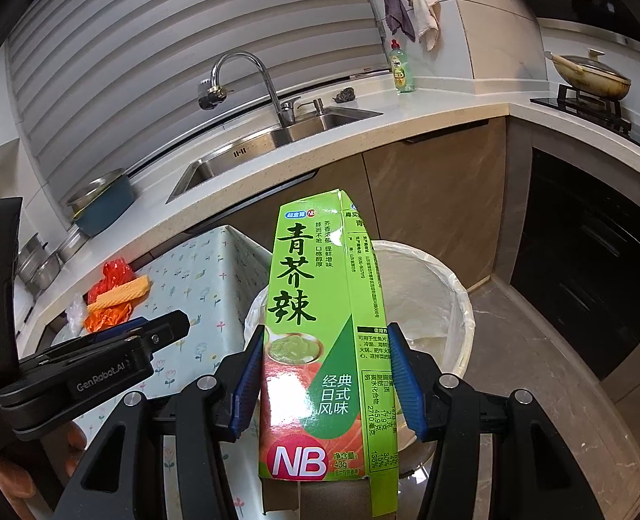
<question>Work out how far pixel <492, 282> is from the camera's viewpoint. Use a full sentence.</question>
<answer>As far as I can tell, pixel <492, 282> is 98.9 cm from the camera.</answer>
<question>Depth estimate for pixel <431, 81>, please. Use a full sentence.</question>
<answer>Pixel <431, 81> has a depth from the camera of 76.8 cm.</answer>
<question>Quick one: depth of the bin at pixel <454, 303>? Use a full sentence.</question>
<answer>From the viewpoint of this photo, the bin at pixel <454, 303> is 25.4 cm away.</answer>
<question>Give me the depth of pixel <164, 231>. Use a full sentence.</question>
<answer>Measured from the camera, pixel <164, 231> is 46.5 cm away.</answer>
